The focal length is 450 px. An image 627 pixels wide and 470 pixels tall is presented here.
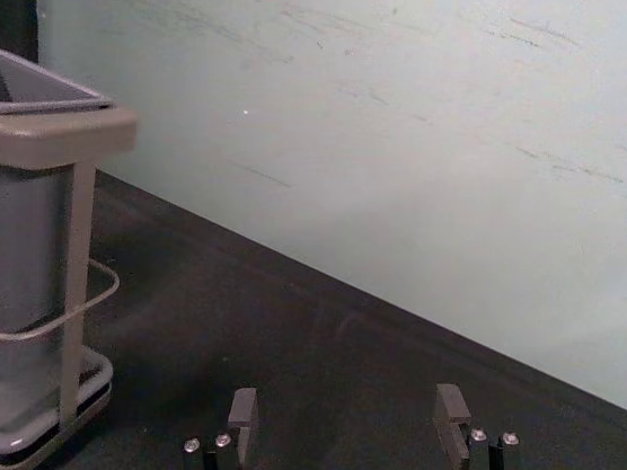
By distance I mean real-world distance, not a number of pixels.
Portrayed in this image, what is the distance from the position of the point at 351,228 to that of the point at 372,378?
0.429m

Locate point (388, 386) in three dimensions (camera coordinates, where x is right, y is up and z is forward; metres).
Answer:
(0.055, -0.112, 0.326)

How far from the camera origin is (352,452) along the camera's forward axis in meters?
0.274

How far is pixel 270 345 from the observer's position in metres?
0.323

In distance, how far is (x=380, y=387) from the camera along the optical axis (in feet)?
1.060

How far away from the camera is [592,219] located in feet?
2.027

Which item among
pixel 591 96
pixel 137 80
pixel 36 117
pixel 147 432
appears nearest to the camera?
pixel 36 117

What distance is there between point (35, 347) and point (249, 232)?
0.619 m

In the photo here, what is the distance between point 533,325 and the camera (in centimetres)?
69.9

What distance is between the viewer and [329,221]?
74.9 centimetres

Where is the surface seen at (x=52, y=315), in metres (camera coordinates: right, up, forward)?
(-0.114, -0.035, 0.193)

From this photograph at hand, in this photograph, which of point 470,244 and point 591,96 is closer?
point 591,96

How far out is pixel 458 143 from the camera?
637 mm

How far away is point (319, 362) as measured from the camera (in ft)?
1.061

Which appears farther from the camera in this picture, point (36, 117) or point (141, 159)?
point (141, 159)

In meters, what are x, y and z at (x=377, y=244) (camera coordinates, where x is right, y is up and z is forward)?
(0.105, -0.015, 0.734)

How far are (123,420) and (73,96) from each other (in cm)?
17.3

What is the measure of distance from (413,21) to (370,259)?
365 mm

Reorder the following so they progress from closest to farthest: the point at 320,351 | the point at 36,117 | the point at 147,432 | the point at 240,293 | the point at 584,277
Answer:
the point at 36,117 → the point at 147,432 → the point at 320,351 → the point at 240,293 → the point at 584,277

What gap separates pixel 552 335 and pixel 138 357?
2.119ft

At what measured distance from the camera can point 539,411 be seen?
35.1 cm

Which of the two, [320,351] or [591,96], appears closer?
[320,351]

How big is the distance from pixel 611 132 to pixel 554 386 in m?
0.374
